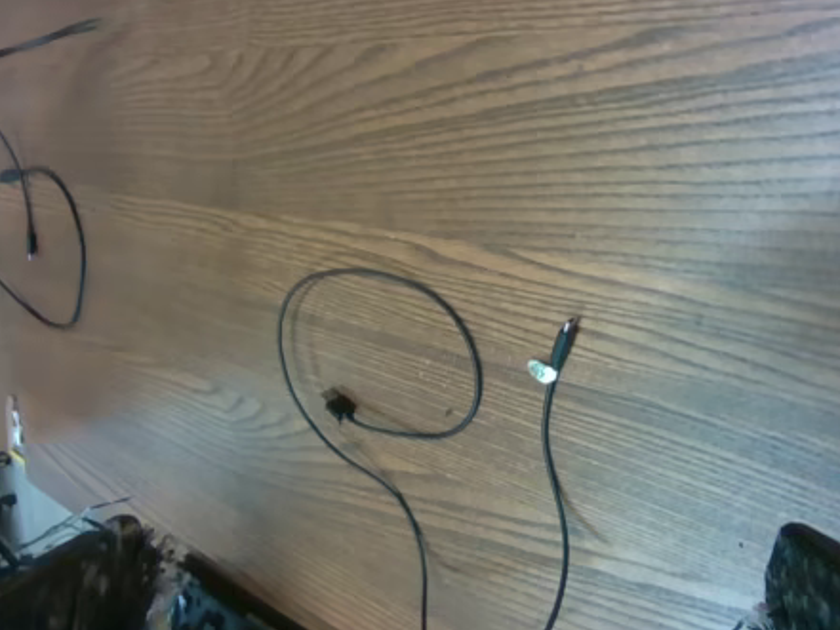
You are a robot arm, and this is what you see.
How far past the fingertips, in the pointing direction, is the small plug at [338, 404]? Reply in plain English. The axial distance from the jaws to the small plug at [338, 404] is 33.5 centimetres.
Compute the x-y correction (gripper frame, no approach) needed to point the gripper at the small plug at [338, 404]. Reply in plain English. Aligning the claw with the small plug at [338, 404] in the gripper's own frame takes 10.4 centimetres to the left and 18.1 centimetres down.
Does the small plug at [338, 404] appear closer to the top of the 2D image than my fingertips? Yes.
